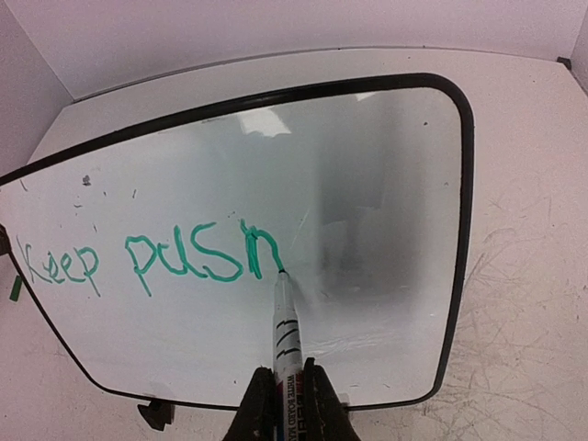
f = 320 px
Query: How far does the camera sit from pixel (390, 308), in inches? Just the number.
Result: 6.0
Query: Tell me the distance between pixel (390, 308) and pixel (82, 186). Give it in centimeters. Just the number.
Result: 17.2
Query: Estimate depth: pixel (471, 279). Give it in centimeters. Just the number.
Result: 24.7
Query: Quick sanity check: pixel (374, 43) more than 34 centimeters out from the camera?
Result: yes
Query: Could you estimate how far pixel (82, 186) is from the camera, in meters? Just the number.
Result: 0.141
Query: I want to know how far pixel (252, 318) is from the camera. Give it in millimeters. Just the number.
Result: 165
